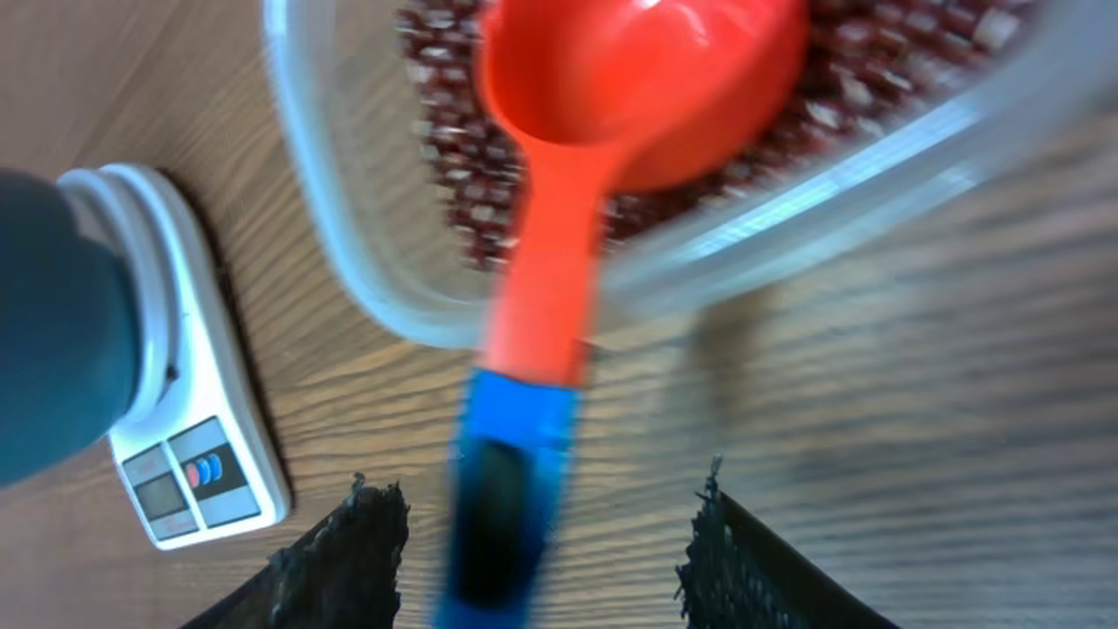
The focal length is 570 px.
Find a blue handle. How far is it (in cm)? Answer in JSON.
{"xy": [517, 421], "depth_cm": 8.7}
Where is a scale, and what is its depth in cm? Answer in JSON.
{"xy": [196, 460], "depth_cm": 30.4}
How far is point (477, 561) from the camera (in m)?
0.085
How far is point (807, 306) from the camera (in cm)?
14.9
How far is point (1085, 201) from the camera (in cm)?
11.7
